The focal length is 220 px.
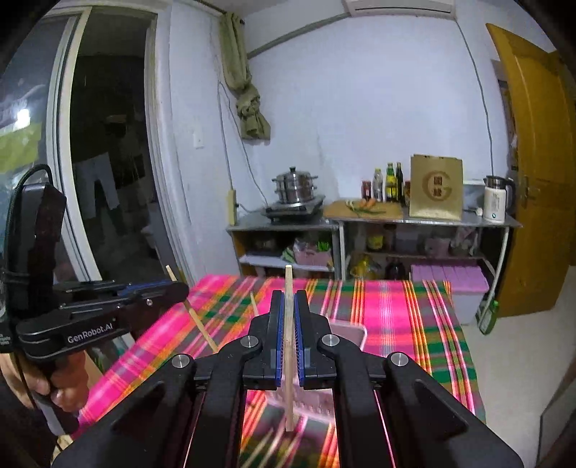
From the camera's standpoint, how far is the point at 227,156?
136.7cm

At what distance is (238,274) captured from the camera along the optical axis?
1.581m

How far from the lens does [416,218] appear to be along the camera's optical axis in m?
0.978

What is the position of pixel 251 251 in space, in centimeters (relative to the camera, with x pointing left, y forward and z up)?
(24.5, 155.9, -6.7)

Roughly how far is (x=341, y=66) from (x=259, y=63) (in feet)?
2.160

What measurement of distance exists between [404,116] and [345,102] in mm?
416

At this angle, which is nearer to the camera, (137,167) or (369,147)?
(369,147)

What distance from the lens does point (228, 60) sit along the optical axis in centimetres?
114.5

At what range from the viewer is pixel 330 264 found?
1.268 metres

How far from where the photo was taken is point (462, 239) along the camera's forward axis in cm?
110.5

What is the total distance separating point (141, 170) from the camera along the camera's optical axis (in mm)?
2406

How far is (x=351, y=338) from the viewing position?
28.6 cm

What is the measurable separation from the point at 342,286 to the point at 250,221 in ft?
3.164

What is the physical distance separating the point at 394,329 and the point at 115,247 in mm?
3219

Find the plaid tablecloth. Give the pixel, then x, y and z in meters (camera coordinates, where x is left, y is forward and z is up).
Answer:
(389,309), at (-0.246, 0.474, -0.162)

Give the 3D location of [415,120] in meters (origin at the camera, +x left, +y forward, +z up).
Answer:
(-0.841, 1.105, 0.790)

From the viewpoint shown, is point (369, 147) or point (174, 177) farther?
point (369, 147)
